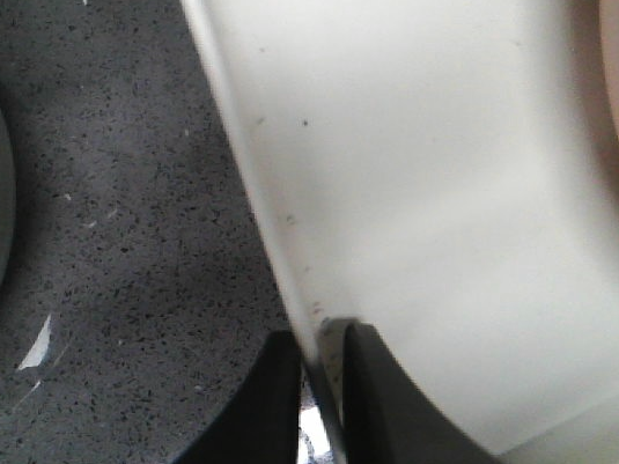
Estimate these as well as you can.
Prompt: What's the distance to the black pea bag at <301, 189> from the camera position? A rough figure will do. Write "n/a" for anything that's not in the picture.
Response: n/a

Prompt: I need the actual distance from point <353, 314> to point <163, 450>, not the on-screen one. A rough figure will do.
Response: Around 5 inches

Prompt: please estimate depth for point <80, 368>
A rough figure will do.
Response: Around 10 inches

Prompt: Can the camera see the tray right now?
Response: Yes

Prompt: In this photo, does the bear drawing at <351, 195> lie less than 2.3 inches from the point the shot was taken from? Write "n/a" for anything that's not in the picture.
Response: n/a

